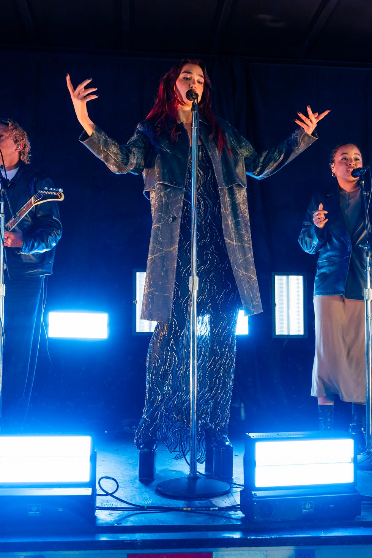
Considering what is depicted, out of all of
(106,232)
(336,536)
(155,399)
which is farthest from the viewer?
(106,232)

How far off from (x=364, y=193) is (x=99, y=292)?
6.43 ft

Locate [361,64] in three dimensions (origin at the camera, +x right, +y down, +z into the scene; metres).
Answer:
(1.37, -1.67, 4.36)

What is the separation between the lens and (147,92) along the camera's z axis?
4.11m

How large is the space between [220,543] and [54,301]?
2.50m

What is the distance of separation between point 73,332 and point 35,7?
85.6 inches

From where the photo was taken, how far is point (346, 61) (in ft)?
14.3

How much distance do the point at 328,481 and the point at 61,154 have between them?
296 cm

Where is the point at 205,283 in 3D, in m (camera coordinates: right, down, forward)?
(0.09, 0.02, 2.45)

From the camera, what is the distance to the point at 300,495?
1.99 meters

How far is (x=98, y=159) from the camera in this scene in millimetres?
4074

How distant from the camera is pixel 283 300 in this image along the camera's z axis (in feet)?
13.5

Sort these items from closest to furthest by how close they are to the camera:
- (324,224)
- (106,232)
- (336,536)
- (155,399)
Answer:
1. (336,536)
2. (155,399)
3. (324,224)
4. (106,232)

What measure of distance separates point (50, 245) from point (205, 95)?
45.5 inches

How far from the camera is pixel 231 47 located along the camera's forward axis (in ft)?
13.5

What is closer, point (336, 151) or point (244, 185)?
point (244, 185)

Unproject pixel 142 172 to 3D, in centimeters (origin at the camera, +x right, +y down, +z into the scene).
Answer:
(-20, -49, 257)

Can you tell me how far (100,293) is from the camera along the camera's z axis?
13.2 feet

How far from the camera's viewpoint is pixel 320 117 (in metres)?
2.52

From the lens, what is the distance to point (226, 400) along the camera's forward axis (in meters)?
2.46

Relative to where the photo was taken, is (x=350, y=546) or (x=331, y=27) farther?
(x=331, y=27)

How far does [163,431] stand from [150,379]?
224 millimetres

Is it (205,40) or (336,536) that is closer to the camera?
(336,536)
